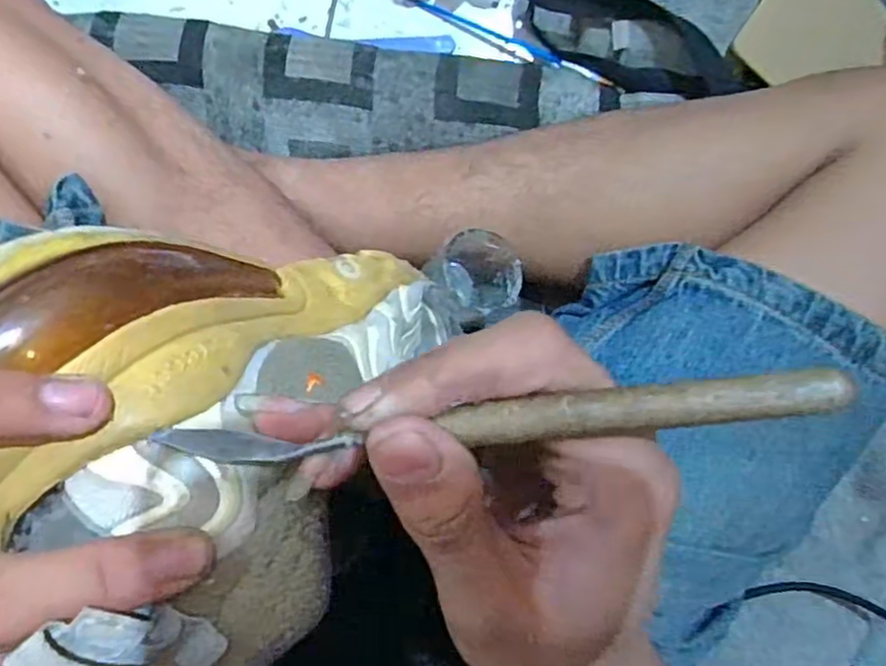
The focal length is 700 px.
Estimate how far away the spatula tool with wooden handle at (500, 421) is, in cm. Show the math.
Edges: (179, 452), (855, 390)
Real span ≈ 15.2 cm
Apparent span = √((855 - 179)² + (452 - 390)²) = 679 px
Distance from the camera = focal length × real span / apparent span = 700 × 15.2 / 679 = 15.7 cm
